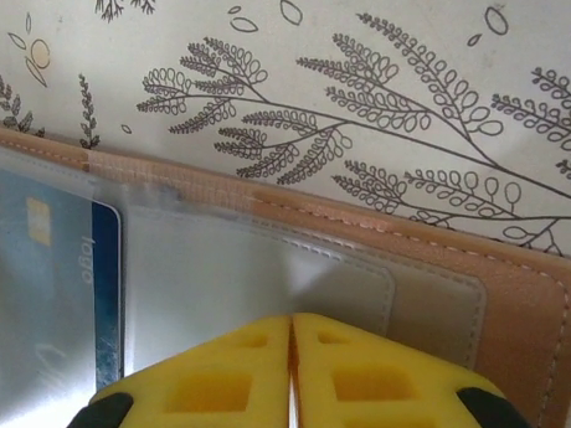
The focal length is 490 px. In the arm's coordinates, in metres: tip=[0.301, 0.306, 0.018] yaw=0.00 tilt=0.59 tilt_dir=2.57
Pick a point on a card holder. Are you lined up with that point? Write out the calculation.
Card holder: at (260, 197)
Going straight down, the gripper lands at: (303, 328)
Offset right in the image ~ -0.008 m
Offset up in the image ~ 0.026 m
Image right, in the arm's axes = (cos(yaw), sin(yaw)) = (cos(0.00), sin(0.00)) = (1.000, 0.000)
Image up, in the arm's axes = (-sin(yaw), cos(yaw)) = (0.000, 1.000)
Move = offset right * image right + offset up * image up = -0.008 * (1.000, 0.000) + 0.026 * (0.000, 1.000) = (-0.008, 0.026) m
New position = tip + move = (0.301, 0.306) + (-0.008, 0.026) = (0.293, 0.332) m
Distance to move = sqrt((-0.008)**2 + 0.026**2) = 0.027 m
Lined up (within 0.02 m)? 0.027 >= 0.02, so no
